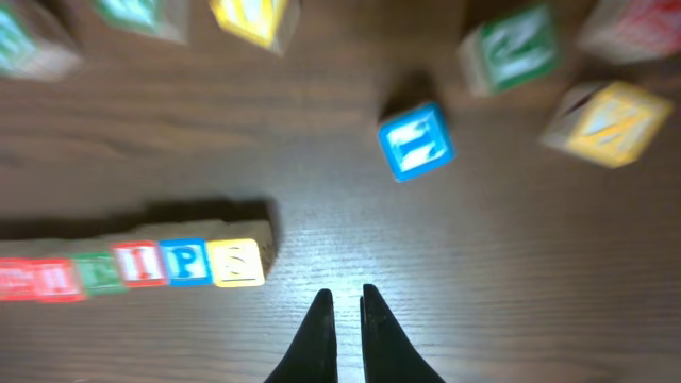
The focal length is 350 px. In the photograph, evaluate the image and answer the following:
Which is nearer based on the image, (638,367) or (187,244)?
(187,244)

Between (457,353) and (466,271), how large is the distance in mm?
63

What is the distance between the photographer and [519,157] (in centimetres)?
20.0

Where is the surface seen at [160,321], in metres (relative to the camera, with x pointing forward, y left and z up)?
(0.255, 0.132, -0.098)

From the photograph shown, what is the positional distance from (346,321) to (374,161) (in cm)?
11.4

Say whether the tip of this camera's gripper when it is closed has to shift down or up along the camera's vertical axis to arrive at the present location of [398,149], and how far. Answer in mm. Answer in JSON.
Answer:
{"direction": "up", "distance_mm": 55}

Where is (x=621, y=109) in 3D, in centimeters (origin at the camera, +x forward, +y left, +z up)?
(16.1, -13.4, 3.8)

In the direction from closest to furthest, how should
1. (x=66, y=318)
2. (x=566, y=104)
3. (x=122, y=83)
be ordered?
(x=566, y=104)
(x=122, y=83)
(x=66, y=318)

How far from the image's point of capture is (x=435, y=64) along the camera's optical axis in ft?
0.628

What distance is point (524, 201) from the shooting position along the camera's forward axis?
8.14 inches

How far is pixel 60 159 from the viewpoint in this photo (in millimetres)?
228

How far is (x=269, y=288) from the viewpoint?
0.783 ft

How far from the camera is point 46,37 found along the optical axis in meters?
0.190

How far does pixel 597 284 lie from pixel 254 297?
8.82 inches

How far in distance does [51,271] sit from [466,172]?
26.4cm

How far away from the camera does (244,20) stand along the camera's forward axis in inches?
6.56

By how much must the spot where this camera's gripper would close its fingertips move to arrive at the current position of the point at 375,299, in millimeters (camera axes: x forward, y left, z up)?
(-12, -9, 9)

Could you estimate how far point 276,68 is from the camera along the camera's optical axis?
200 mm

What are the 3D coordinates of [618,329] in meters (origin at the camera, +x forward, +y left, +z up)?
(0.222, -0.183, -0.091)

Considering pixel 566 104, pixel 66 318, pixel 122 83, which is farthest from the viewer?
pixel 66 318

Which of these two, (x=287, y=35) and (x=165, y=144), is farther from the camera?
(x=165, y=144)

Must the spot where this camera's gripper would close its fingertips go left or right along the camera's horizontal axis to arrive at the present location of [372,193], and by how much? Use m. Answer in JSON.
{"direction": "right", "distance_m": 0.022}

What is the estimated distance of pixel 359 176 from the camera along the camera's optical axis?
212 millimetres

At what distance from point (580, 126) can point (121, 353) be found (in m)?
0.342

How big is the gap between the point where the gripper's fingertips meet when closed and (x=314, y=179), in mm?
128

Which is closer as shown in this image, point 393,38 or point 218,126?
point 393,38

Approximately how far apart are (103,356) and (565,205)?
34.9 cm
